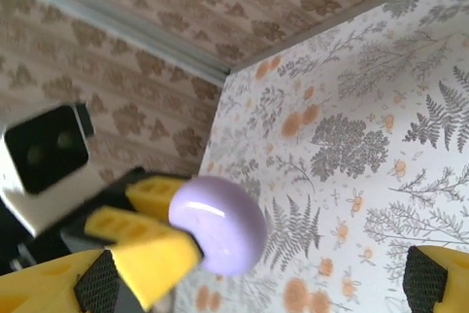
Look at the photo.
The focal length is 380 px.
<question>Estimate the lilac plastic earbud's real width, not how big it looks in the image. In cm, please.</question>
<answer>3</answer>
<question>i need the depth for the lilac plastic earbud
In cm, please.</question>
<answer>16</answer>
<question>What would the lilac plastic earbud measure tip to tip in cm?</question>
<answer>5</answer>
